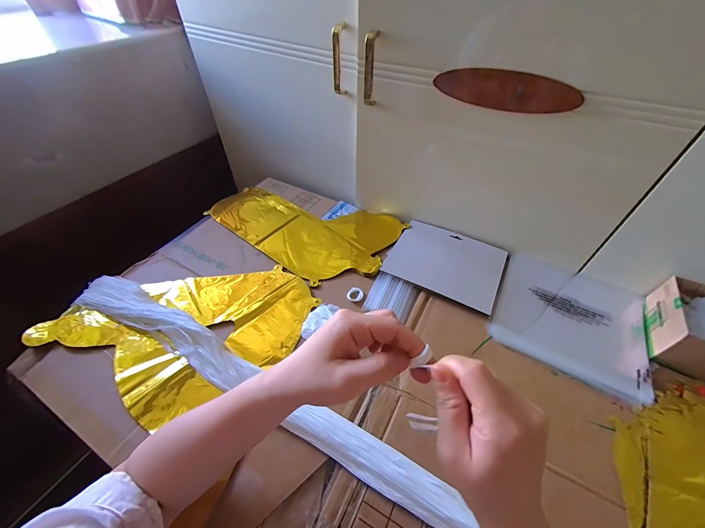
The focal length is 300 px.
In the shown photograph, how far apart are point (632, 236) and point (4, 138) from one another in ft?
4.028

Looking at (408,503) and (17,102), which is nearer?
(408,503)

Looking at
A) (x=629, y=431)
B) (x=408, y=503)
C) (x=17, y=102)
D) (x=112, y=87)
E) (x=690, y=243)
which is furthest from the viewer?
(x=112, y=87)

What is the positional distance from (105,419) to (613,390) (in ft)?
2.213

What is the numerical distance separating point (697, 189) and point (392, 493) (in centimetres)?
63.8

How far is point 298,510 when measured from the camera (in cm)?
32.9

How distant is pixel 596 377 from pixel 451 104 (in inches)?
20.93

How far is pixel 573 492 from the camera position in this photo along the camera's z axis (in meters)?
0.332

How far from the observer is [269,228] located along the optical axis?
2.046 ft

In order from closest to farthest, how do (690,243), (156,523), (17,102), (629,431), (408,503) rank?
(156,523) → (408,503) → (629,431) → (690,243) → (17,102)

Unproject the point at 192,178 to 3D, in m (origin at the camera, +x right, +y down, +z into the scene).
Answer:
(-0.528, -0.281, 0.980)

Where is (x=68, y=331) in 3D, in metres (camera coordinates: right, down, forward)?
(-0.440, 0.104, 0.462)

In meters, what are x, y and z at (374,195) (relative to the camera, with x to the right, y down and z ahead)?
(0.049, -0.153, 0.666)

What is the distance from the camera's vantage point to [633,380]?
41.5 cm

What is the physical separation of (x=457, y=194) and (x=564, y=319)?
31.8cm

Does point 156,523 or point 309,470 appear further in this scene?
point 309,470

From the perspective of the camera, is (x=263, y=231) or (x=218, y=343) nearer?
(x=218, y=343)

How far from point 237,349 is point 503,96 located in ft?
1.750

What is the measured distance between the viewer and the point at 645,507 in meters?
0.324

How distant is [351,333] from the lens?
211mm

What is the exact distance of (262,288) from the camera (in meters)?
0.515

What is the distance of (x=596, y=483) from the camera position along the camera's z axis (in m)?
0.338

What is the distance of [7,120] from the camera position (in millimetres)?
591
